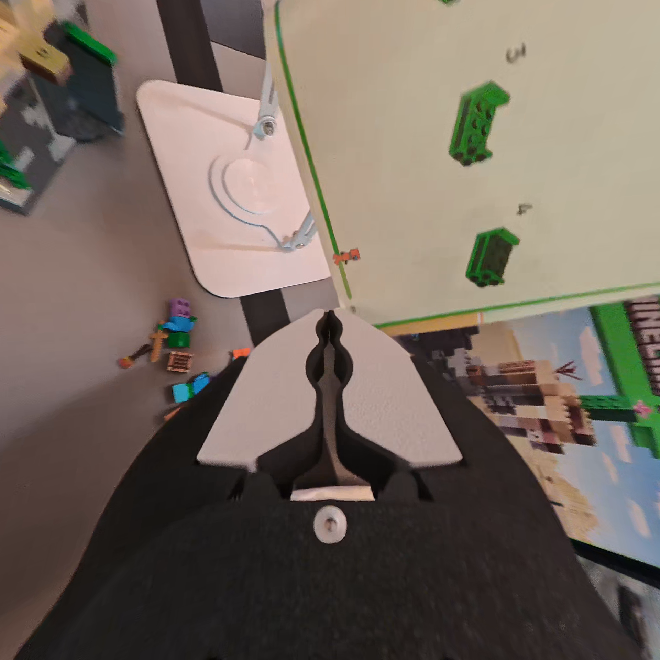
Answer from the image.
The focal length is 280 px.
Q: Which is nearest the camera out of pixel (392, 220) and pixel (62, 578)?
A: pixel (392, 220)
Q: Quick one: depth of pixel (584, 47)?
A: about 3.2 in
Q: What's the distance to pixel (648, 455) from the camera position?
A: about 5.8 in
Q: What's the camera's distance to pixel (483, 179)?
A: about 4.1 in
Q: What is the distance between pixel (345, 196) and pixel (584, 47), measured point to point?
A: about 3.3 in
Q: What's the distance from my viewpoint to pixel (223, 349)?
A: about 10.6 in
